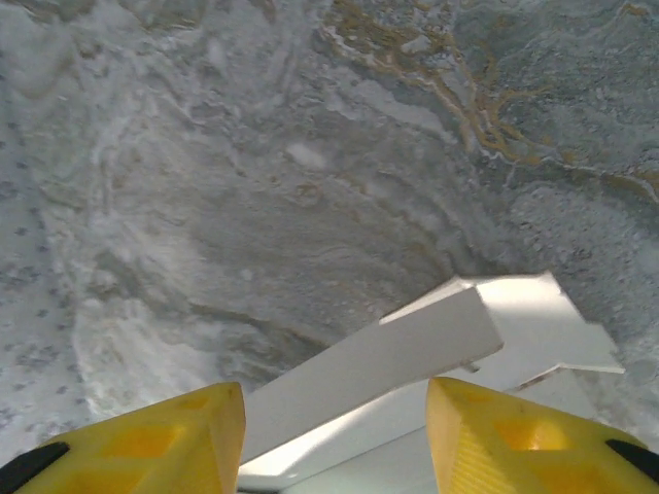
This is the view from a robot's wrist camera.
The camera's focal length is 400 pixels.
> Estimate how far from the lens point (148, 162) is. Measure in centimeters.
approximately 37.2 cm
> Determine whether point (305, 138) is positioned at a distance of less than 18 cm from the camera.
no
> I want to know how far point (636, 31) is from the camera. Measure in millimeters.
approximately 170 mm
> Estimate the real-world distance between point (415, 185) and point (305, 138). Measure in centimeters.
approximately 8.5 cm
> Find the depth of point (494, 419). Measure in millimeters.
approximately 71 mm
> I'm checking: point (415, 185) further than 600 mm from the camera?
no
